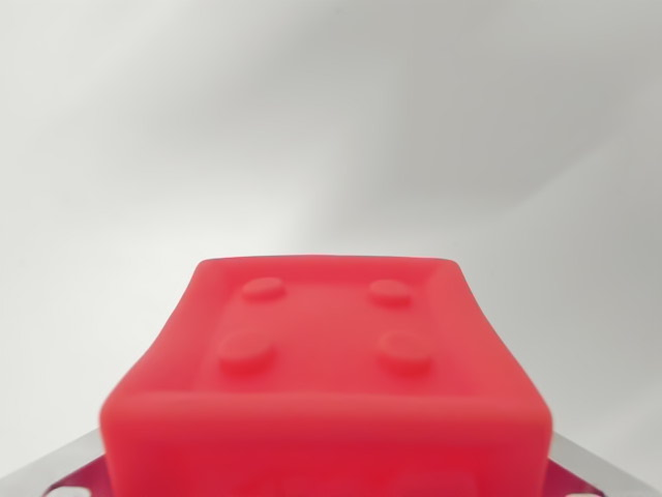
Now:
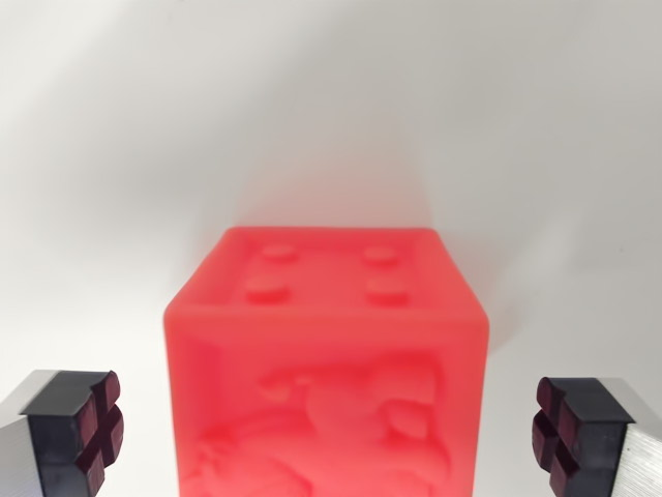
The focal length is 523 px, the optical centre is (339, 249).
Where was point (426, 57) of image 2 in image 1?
[494, 56]
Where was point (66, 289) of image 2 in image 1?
[240, 207]
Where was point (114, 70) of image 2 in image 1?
[291, 59]
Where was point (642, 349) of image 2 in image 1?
[628, 261]
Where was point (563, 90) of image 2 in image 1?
[582, 81]
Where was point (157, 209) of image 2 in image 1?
[308, 154]
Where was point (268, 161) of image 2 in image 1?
[385, 122]
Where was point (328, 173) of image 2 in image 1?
[424, 132]
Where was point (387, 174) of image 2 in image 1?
[463, 134]
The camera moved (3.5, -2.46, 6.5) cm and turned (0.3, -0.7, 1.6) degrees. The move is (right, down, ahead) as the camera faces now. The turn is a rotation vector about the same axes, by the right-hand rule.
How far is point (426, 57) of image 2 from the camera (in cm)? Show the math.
Match in image 1: (494, 56)
Lens distortion: small
Corrected for the turn = (494, 56) rotated by (-0.3, 0.7, -1.6) degrees = (495, 54)
Disparity in x = 495 - 426 = 69 px
Pixels from centre = 495 - 339 = 156 px
Depth = (focal length * move right - pixels from centre * move ahead) / disparity = (523 * 3.5 - 156 * 6.5) / 69 = (1830.5 - 1014) / 69 = 816.5 / 69 = 11.8 cm
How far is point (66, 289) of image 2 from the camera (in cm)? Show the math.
Match in image 1: (240, 207)
Lens distortion: small
Corrected for the turn = (240, 207) rotated by (-0.3, 0.7, -1.6) degrees = (246, 213)
Disparity in x = 246 - 66 = 180 px
Pixels from centre = 246 - 339 = -93 px
Depth = (focal length * move right - pixels from centre * move ahead) / disparity = (523 * 3.5 - (-93) * 6.5) / 180 = (1830.5 - (-604.5)) / 180 = 2435 / 180 = 13.5 cm
